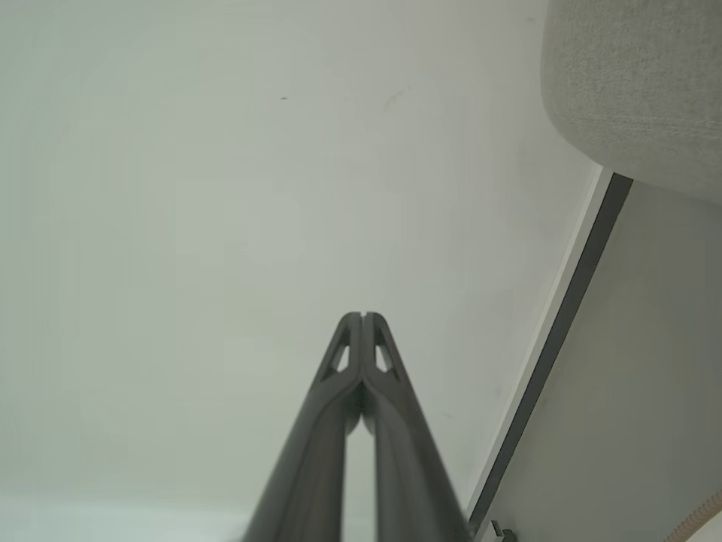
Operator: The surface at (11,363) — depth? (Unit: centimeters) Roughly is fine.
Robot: 72
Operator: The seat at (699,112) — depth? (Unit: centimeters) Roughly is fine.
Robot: 19
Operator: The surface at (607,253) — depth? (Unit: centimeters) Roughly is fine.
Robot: 68
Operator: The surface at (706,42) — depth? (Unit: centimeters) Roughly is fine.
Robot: 17
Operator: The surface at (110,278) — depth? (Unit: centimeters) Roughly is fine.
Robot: 67
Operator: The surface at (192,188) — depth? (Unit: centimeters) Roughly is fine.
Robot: 61
